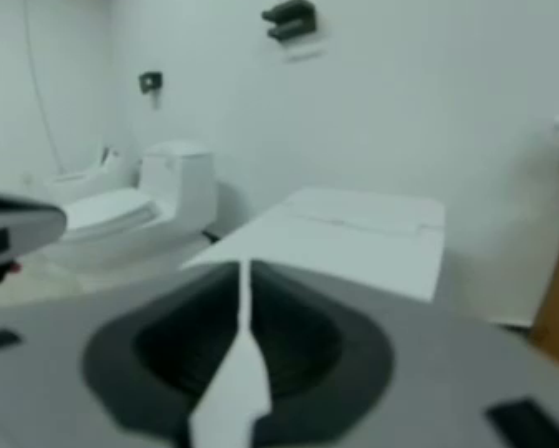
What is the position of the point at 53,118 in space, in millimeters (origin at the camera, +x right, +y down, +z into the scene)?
(-2105, -828, 1620)

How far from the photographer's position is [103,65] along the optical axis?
70.23 inches

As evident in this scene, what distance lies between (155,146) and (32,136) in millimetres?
1763

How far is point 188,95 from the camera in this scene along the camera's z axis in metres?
1.20

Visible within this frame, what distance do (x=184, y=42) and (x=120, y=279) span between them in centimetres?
125.8

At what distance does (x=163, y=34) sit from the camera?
115.6cm

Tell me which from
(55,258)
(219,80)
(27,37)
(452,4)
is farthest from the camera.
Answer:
(27,37)

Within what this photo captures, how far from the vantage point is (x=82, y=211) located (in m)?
0.81

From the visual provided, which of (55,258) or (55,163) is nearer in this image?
(55,258)

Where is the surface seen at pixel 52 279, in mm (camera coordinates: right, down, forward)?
(-1165, 391, 1067)

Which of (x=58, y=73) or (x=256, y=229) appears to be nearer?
(x=256, y=229)

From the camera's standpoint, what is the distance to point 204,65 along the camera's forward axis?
1.04m

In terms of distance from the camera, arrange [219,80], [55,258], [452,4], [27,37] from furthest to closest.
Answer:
[27,37], [219,80], [55,258], [452,4]

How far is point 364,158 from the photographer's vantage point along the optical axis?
77.2 centimetres

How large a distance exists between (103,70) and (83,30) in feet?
1.58

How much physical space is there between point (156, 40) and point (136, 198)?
1.18 meters

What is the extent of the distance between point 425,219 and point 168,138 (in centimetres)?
151.7

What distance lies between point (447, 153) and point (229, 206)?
985 millimetres

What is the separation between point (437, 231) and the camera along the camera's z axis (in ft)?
1.60

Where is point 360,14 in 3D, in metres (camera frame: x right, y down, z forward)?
(0.275, -0.602, 0.567)

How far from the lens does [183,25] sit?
3.361 ft

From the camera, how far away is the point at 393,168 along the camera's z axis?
730 mm

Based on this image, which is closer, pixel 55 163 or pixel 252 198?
pixel 252 198
